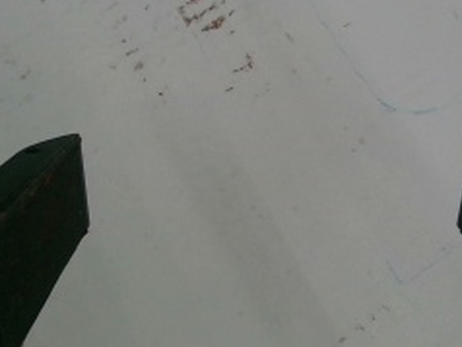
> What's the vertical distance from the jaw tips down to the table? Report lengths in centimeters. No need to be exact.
The drop is 13 centimetres.
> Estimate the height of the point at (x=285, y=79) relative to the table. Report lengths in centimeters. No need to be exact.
Its height is 0 centimetres.
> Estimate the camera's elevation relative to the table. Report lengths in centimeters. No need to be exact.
It's 25 centimetres up.
